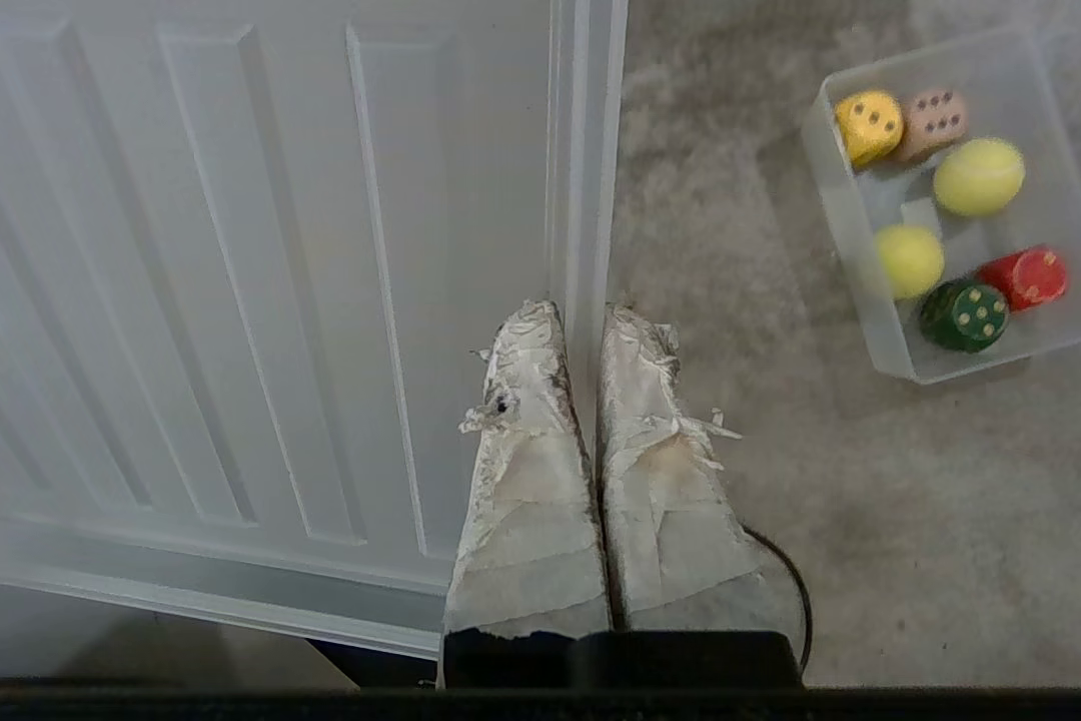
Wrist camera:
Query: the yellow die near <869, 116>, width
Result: 4.9 centimeters.
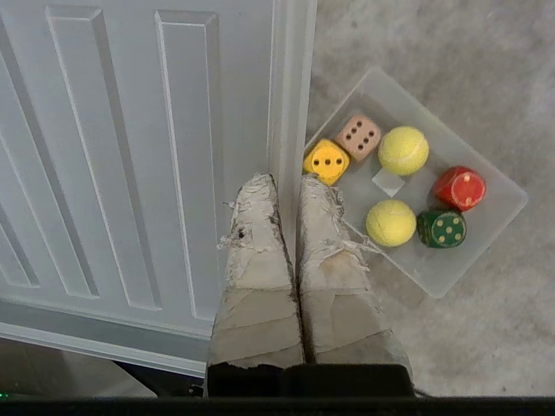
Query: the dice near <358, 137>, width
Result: 4.9 centimeters.
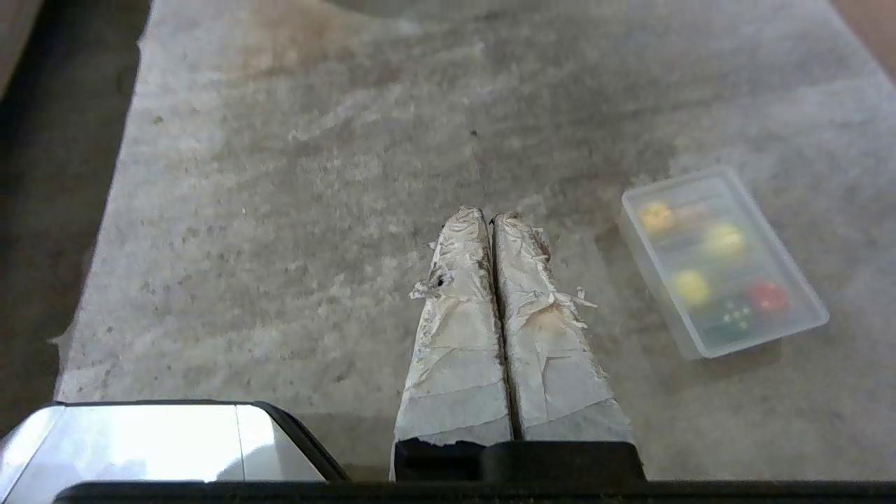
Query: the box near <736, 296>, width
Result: 19.3 centimeters.
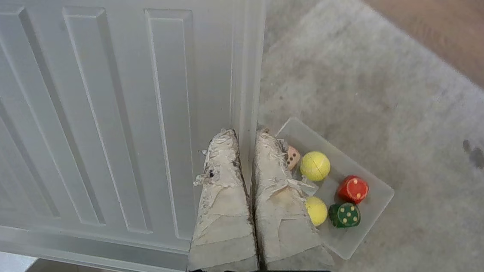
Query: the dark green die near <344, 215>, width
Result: 6.0 centimeters.
